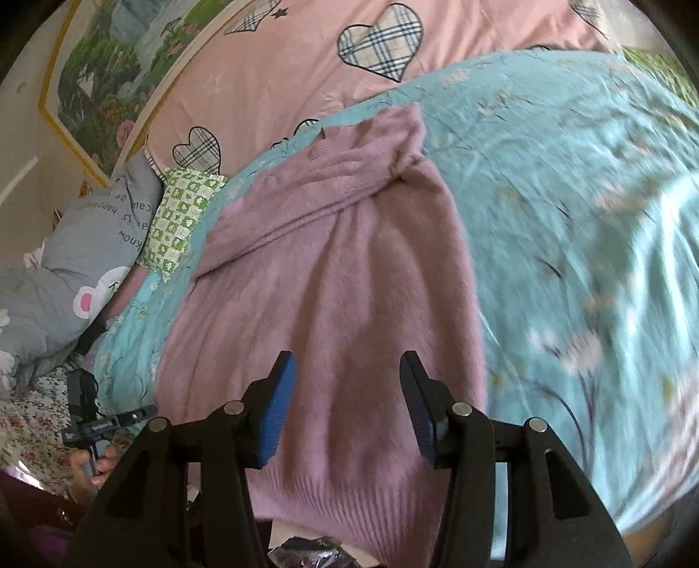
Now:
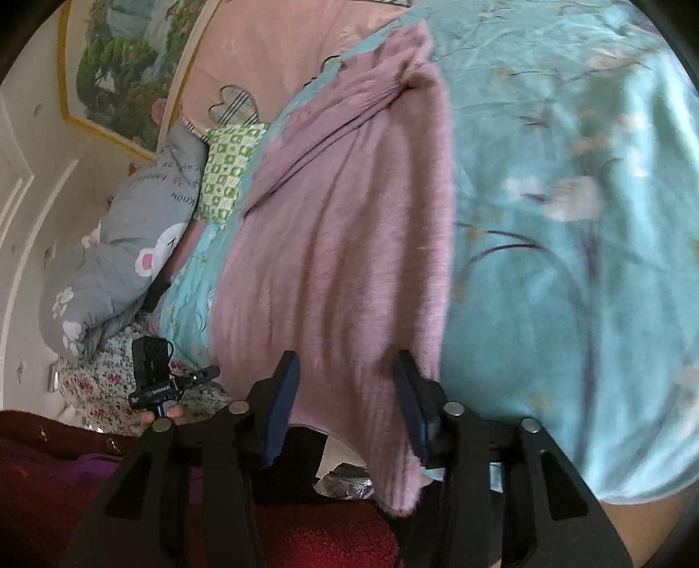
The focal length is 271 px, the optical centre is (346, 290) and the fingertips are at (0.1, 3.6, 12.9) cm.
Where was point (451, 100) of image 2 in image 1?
[460, 216]
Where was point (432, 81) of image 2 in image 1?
[438, 187]
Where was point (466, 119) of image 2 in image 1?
[478, 245]
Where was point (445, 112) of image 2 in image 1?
[460, 235]
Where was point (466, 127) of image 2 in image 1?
[479, 257]
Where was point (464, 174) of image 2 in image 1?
[482, 315]
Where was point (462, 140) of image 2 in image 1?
[477, 273]
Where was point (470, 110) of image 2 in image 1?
[480, 234]
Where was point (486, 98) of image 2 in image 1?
[496, 224]
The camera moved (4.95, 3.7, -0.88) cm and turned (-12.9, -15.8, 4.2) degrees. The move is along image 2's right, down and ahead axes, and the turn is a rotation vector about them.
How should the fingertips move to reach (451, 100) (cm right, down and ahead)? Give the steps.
Match in image 1: (460, 216)
Lens distortion: too large to triangulate
Estimated depth ≈ 15.5 cm
Right of the camera ≈ 7.9 cm
Down from the camera ≈ -14.4 cm
From the fingertips = (right, down, depth) - fingertips = (7.9, -14.4, 15.5) - (0.1, 3.6, 12.9) = (7.8, -18.0, 2.6) cm
Would closing now pinch that exact spot? no
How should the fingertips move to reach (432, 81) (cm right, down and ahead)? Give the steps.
Match in image 1: (438, 187)
Lens distortion: too large to triangulate
Estimated depth ≈ 17.2 cm
Right of the camera ≈ 7.4 cm
Down from the camera ≈ -18.0 cm
From the fingertips = (right, down, depth) - fingertips = (7.4, -18.0, 17.2) - (0.1, 3.6, 12.9) = (7.3, -21.6, 4.3) cm
Would closing now pinch that exact spot? no
